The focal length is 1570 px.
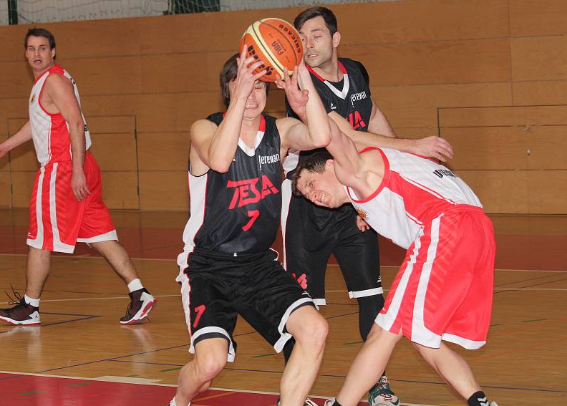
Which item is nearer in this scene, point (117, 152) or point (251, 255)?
point (251, 255)

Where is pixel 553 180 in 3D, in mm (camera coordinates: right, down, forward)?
(3508, -298, 20453)

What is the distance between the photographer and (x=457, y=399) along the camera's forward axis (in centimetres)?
747

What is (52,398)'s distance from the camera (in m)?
7.76

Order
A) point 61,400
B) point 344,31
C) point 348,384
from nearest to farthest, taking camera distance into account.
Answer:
point 348,384
point 61,400
point 344,31

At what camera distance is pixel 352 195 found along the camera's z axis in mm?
6684

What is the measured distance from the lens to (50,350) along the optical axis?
32.0 ft

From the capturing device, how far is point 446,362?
21.6ft

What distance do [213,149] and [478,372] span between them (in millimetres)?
2445

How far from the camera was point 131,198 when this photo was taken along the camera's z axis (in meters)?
25.0

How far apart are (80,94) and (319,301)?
17298 mm

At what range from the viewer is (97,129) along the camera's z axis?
25.3 meters

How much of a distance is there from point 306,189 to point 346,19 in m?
15.5

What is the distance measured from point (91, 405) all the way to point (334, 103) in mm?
2151

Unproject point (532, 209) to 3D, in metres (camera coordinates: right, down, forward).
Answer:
(3.29, 0.08, 20.72)

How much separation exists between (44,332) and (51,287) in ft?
10.6

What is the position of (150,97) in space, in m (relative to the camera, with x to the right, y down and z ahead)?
(-2.08, -1.66, 24.60)

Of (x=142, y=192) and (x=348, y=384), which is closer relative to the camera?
(x=348, y=384)

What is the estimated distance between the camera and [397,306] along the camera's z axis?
6.37 m

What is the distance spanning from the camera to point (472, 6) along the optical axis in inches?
824

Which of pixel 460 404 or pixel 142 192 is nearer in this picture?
pixel 460 404

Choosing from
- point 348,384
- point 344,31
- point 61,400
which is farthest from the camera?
point 344,31

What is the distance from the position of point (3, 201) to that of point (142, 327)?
53.8ft
